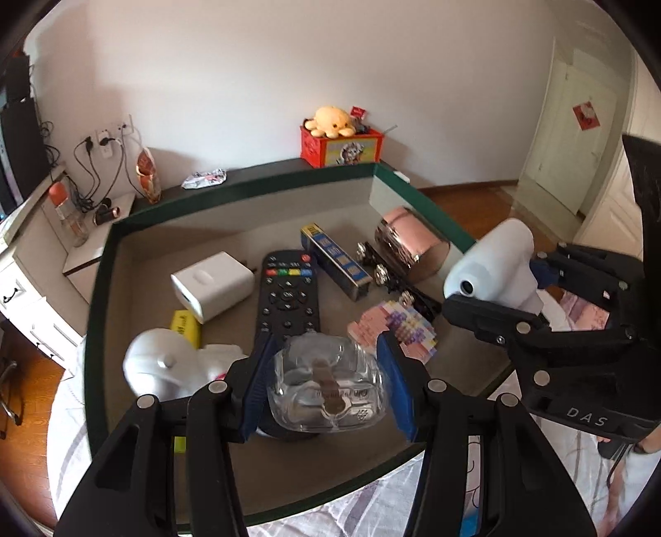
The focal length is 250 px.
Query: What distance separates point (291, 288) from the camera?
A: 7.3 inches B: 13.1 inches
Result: A
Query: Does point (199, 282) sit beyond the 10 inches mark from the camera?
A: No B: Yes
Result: A
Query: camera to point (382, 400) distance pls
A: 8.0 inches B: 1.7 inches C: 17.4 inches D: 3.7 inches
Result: D
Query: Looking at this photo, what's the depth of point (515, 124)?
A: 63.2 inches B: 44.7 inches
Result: A
